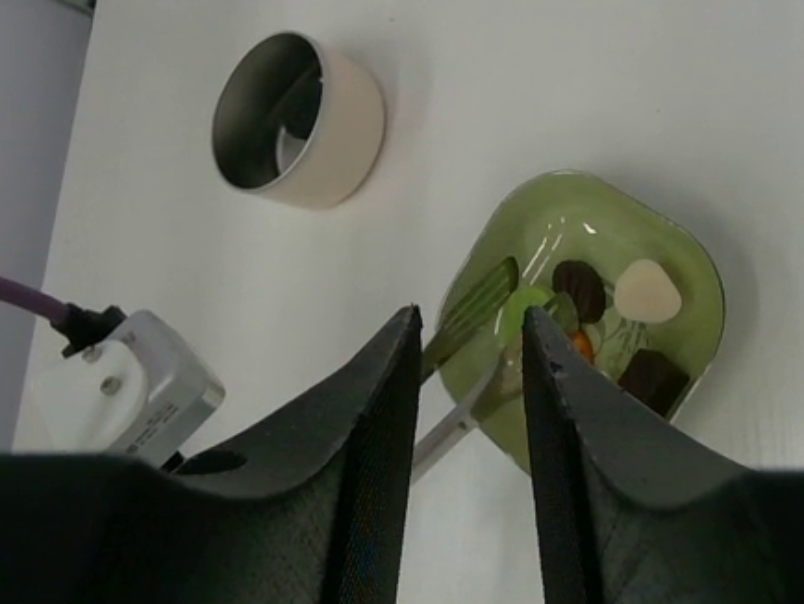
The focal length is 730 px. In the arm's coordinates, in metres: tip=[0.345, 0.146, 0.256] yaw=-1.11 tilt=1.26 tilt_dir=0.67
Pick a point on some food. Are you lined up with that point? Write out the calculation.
Food: at (647, 297)
Spot straight below the gripper: (755, 398)
Error right in the image ≈ -0.041 m
Error up in the image ≈ 0.050 m
Image right, in the arm's axes = (cos(yaw), sin(yaw)) = (cos(-1.11), sin(-1.11)) = (0.445, -0.896)
Image up, in the arm's axes = (-sin(yaw), cos(yaw)) = (0.896, 0.445)
Move = error right * image right + error up * image up = -0.041 * (0.445, -0.896) + 0.050 * (0.896, 0.445) = (0.027, 0.059) m
Target = tip + move = (0.345, 0.146) + (0.027, 0.059) = (0.372, 0.205) m
Distance to move = sqrt(0.027^2 + 0.059^2) = 0.065 m
Lined up (within 0.02 m)? 0.065 >= 0.02, so no
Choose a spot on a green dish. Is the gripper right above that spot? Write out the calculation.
Green dish: at (562, 217)
Spot straight below the gripper: (755, 398)
Error right in the image ≈ -0.088 m
Error up in the image ≈ 0.099 m
Image right, in the arm's axes = (cos(yaw), sin(yaw)) = (cos(-1.11), sin(-1.11)) = (0.445, -0.896)
Image up, in the arm's axes = (-sin(yaw), cos(yaw)) = (0.896, 0.445)
Move = error right * image right + error up * image up = -0.088 * (0.445, -0.896) + 0.099 * (0.896, 0.445) = (0.050, 0.123) m
Target = tip + move = (0.345, 0.146) + (0.050, 0.123) = (0.395, 0.269) m
Distance to move = sqrt(0.050^2 + 0.123^2) = 0.133 m
Lined up (within 0.02 m)? 0.133 >= 0.02, so no
